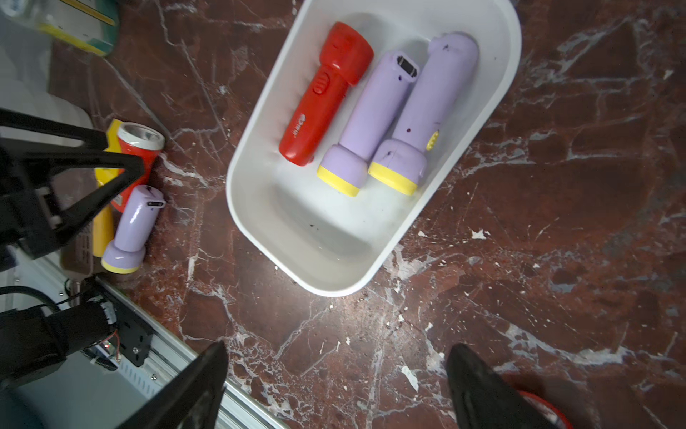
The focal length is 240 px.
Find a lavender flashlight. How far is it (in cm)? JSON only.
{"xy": [344, 166], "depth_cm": 21.7}
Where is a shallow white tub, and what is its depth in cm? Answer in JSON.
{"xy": [329, 236], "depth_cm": 27.3}
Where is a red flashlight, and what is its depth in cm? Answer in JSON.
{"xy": [346, 54], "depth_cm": 20.7}
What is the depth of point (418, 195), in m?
0.200
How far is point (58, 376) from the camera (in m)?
0.490
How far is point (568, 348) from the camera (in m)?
0.213
